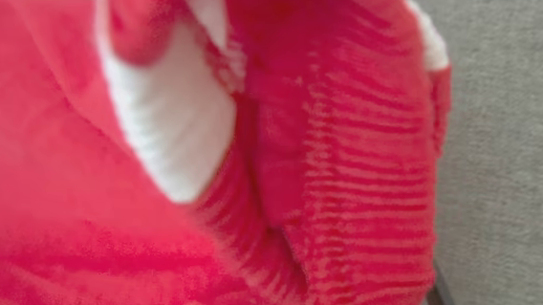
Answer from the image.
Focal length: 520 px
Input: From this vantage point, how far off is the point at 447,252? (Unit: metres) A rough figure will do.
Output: 0.11
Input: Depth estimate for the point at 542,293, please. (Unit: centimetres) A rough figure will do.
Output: 10
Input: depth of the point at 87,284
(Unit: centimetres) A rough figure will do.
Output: 15
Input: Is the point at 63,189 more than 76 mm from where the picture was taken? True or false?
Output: true
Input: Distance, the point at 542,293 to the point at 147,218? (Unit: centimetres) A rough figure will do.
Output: 10
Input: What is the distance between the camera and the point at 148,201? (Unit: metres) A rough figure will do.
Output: 0.14
